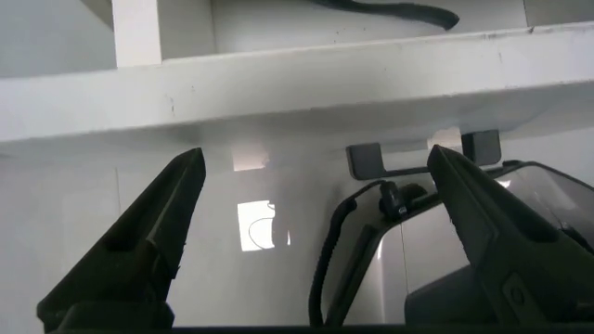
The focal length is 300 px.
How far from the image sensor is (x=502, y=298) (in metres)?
0.08

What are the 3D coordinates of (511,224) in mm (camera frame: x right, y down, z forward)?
(61, 15, 84)

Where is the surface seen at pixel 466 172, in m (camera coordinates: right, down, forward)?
(0.060, 0.000, 0.106)

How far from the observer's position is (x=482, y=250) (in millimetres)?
91

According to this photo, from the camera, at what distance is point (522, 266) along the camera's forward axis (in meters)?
0.08

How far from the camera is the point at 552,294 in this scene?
0.220 feet

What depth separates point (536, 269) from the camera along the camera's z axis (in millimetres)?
71

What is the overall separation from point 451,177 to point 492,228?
0.03 metres

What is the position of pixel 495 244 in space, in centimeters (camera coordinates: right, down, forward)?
(5.6, 2.1, 8.4)

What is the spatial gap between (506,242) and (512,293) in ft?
0.04

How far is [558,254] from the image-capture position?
73 mm

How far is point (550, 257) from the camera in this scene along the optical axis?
72mm

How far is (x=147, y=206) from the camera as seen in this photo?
93 millimetres

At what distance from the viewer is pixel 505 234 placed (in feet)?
0.27
